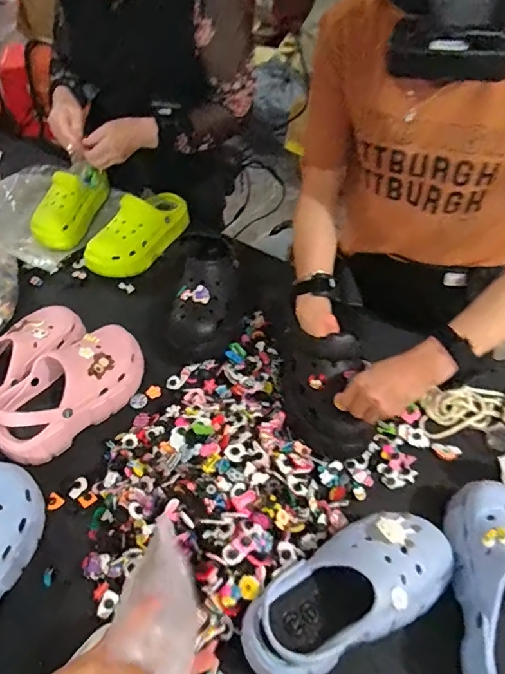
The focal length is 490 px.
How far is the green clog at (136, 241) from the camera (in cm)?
100.2
